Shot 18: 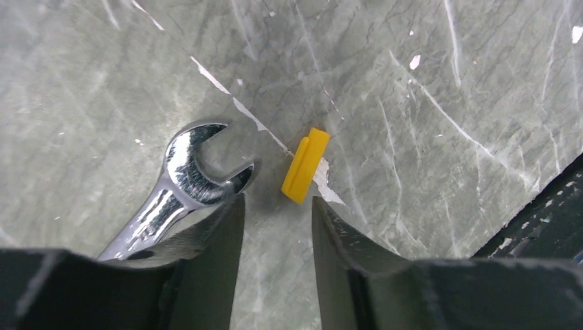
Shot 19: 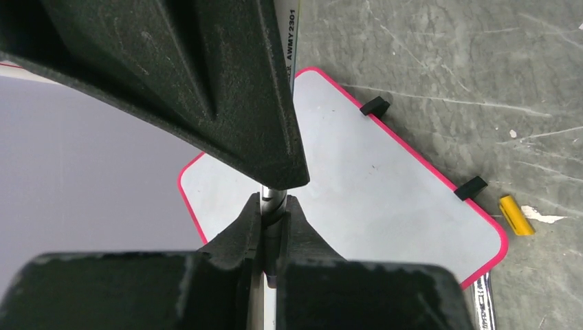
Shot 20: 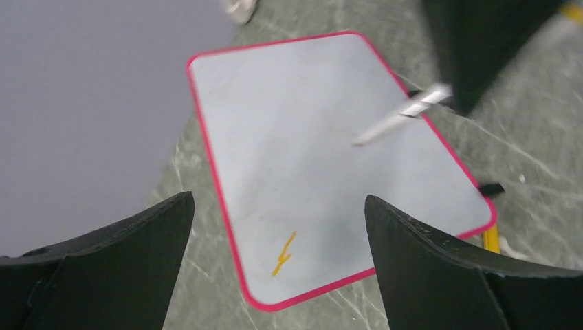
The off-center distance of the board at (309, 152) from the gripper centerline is 2.6 centimetres to the right.
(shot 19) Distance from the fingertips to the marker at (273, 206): 3.8 centimetres.
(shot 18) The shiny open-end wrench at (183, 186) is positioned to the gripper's left.
